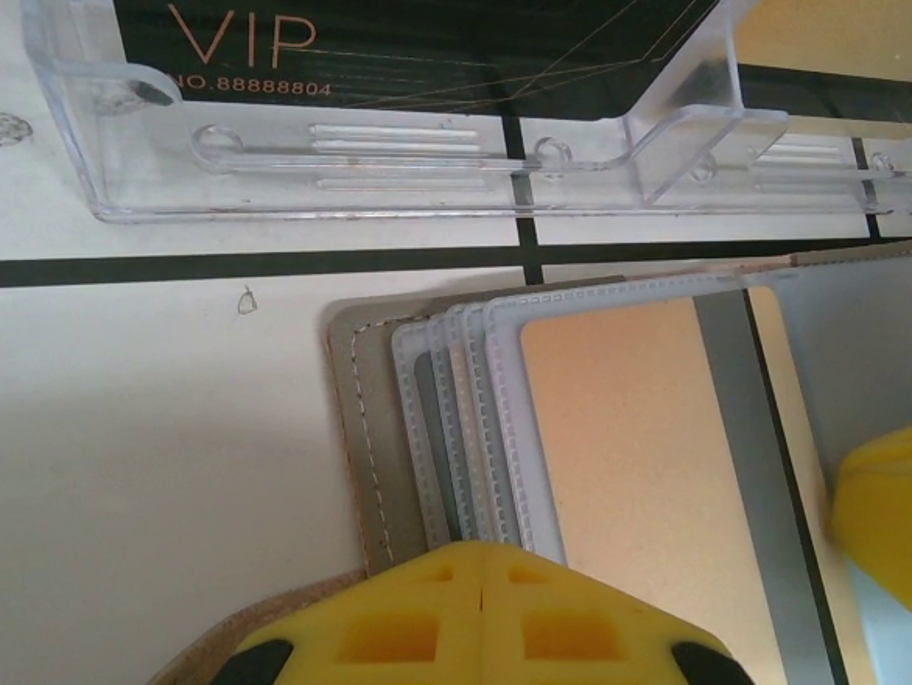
Seen from the wrist camera, the black credit card seen at [447, 19] is offset from the fingertips by 0.006 m to the left.
The Euclidean distance from the gripper fingertips to the gold credit card seen at [632, 441] is 0.032 m.
Seen from the wrist camera, the black credit card seen at [447, 19] sits off the gripper axis vertically, at 0.076 m up.
Moving straight along its axis, the tool tip reaches the level of the black credit card seen at [447, 19] after 0.036 m.
